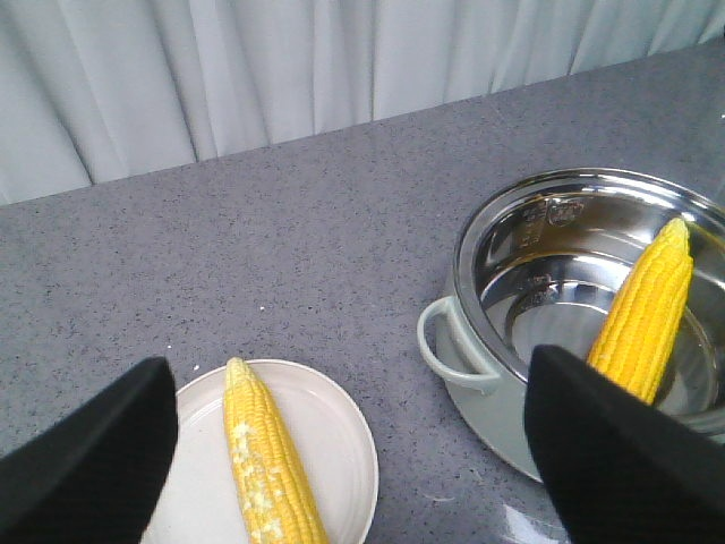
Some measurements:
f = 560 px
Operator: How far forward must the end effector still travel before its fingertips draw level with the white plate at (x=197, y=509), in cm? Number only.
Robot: 22.7
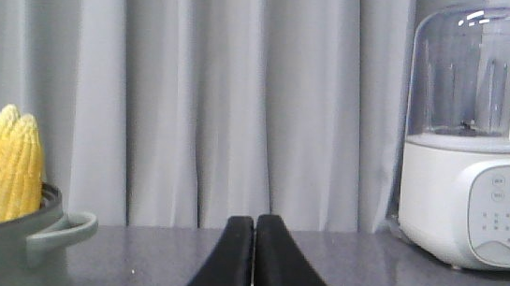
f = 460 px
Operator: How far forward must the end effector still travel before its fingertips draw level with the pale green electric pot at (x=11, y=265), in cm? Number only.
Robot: 18.1
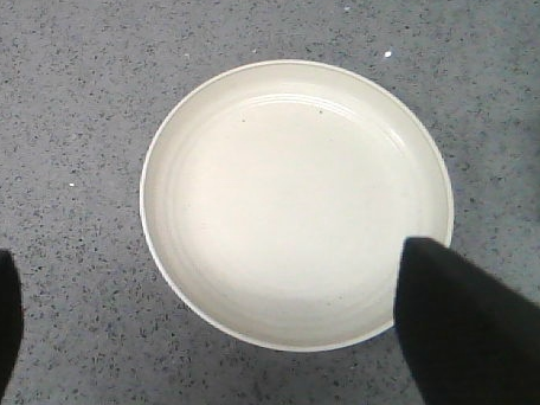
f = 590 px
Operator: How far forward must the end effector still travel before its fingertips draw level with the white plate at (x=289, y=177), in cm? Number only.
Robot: 25.2
